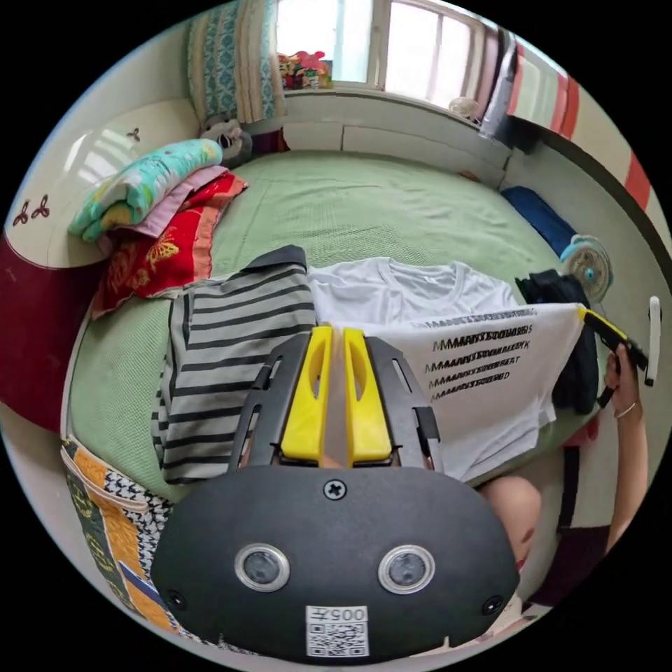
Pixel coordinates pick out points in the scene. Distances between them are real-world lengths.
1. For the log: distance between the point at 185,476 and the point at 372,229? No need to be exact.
0.79 meters.
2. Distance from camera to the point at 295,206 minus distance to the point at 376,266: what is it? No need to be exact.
0.16 meters.
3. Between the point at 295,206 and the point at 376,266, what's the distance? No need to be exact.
0.46 meters.
